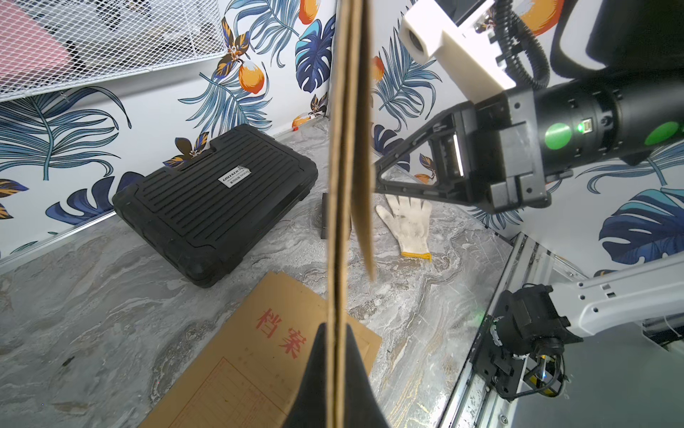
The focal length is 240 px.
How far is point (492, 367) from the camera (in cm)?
42.9
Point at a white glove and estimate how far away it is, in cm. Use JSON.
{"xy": [409, 222], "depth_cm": 63.0}
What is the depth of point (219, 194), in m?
0.512
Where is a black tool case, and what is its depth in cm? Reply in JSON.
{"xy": [203, 208], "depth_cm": 48.3}
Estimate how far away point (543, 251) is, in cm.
63.2
